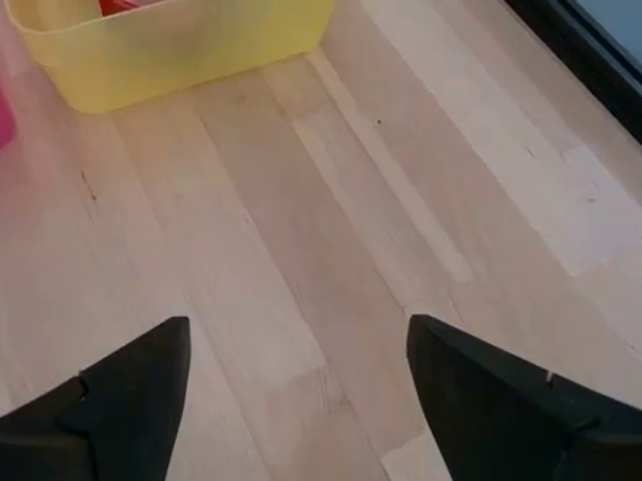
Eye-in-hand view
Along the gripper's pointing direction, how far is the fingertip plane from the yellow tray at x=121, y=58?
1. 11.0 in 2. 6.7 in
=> 2
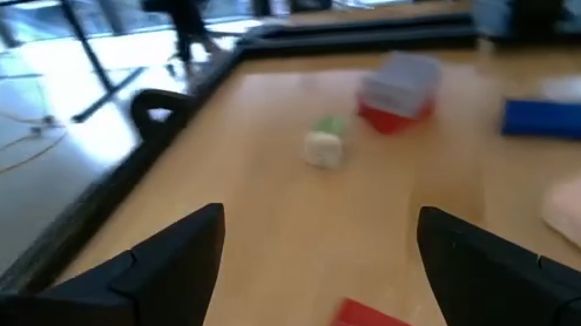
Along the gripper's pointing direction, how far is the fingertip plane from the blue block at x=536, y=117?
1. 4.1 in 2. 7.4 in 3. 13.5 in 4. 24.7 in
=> 2
